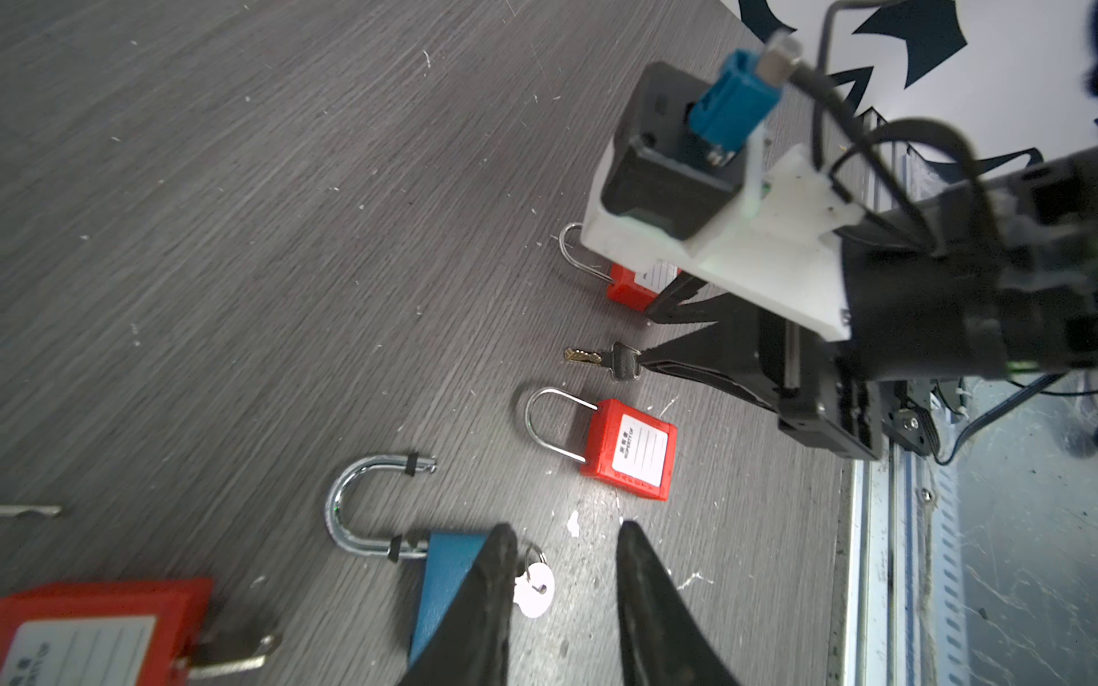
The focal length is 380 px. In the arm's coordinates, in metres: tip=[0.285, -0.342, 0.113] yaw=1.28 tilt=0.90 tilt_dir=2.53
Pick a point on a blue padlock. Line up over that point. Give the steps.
Blue padlock: at (455, 549)
Where the gripper would land: (480, 520)
Gap right in the picture ≈ -0.013 m
Gap up in the picture ≈ -0.009 m
Picture right, in the arm's axes = (cos(yaw), sin(yaw)) = (cos(1.28), sin(1.28)) = (0.287, 0.958)
Picture up, in the arm's axes = (-sin(yaw), cos(yaw)) = (-0.958, 0.287)
Move = gap right · picture right + gap up · picture up = -0.013 · (0.287, 0.958) + (-0.009) · (-0.958, 0.287) = (0.005, -0.015) m
Target = tip + move = (0.285, -0.342) + (0.005, -0.015) = (0.290, -0.357) m
Distance to move = √(0.005² + (-0.015)²) = 0.016 m
Lined up to begin with (within 0.02 m)? 0.016 < 0.02, so yes
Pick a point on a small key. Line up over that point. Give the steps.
Small key: at (619, 361)
Where the gripper would land: (480, 520)
Gap right in the picture ≈ 0.079 m
Gap up in the picture ≈ 0.081 m
Picture right, in the arm's axes = (cos(yaw), sin(yaw)) = (cos(1.28), sin(1.28)) = (0.287, 0.958)
Picture up, in the arm's axes = (-sin(yaw), cos(yaw)) = (-0.958, 0.287)
Move = gap right · picture right + gap up · picture up = 0.079 · (0.287, 0.958) + 0.081 · (-0.958, 0.287) = (-0.055, 0.099) m
Target = tip + move = (0.285, -0.342) + (-0.055, 0.099) = (0.230, -0.243) m
Distance to move = √((-0.055)² + 0.099²) = 0.113 m
Lined up to begin with (within 0.02 m)? 0.113 ≥ 0.02, so no
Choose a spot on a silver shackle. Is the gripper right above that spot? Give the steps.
Silver shackle: at (394, 546)
Where the gripper would land: (480, 520)
Gap right in the picture ≈ -0.036 m
Gap up in the picture ≈ -0.008 m
Picture right, in the arm's axes = (cos(yaw), sin(yaw)) = (cos(1.28), sin(1.28)) = (0.287, 0.958)
Picture up, in the arm's axes = (-sin(yaw), cos(yaw)) = (-0.958, 0.287)
Move = gap right · picture right + gap up · picture up = -0.036 · (0.287, 0.958) + (-0.008) · (-0.958, 0.287) = (-0.003, -0.037) m
Target = tip + move = (0.285, -0.342) + (-0.003, -0.037) = (0.282, -0.379) m
Distance to move = √((-0.003)² + (-0.037)²) = 0.037 m
Lined up (within 0.02 m)? 0.037 ≥ 0.02, so no
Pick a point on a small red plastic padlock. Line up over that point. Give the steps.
Small red plastic padlock: at (627, 458)
Where the gripper would land: (480, 520)
Gap right in the picture ≈ 0.070 m
Gap up in the picture ≈ 0.026 m
Picture right, in the arm's axes = (cos(yaw), sin(yaw)) = (cos(1.28), sin(1.28)) = (0.287, 0.958)
Picture up, in the arm's axes = (-sin(yaw), cos(yaw)) = (-0.958, 0.287)
Move = gap right · picture right + gap up · picture up = 0.070 · (0.287, 0.958) + 0.026 · (-0.958, 0.287) = (-0.005, 0.075) m
Target = tip + move = (0.285, -0.342) + (-0.005, 0.075) = (0.280, -0.267) m
Distance to move = √((-0.005)² + 0.075²) = 0.075 m
Lined up to begin with (within 0.02 m)? 0.075 ≥ 0.02, so no
